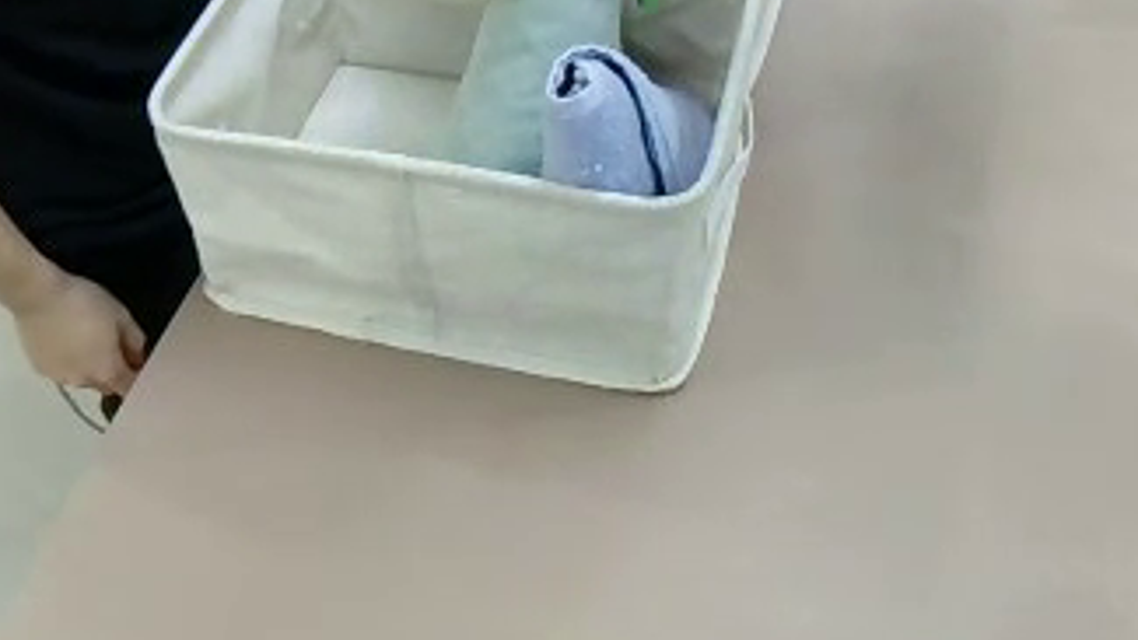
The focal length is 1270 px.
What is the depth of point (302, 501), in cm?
63.7
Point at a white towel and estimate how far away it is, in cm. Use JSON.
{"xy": [625, 134], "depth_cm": 55.1}
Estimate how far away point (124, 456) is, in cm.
65.8
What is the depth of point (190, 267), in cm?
96.4
